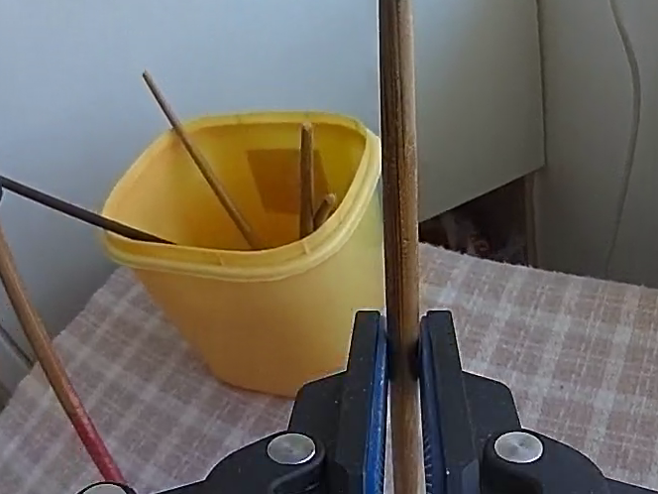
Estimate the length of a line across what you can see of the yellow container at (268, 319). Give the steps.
Real span ≈ 16.7 cm
Edges: (240, 114), (247, 389)
Span in pixels = sqrt((247 - 240)^2 + (389 - 114)^2) = 275 px
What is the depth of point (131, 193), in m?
0.321
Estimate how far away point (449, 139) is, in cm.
63.3
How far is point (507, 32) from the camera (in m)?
0.593
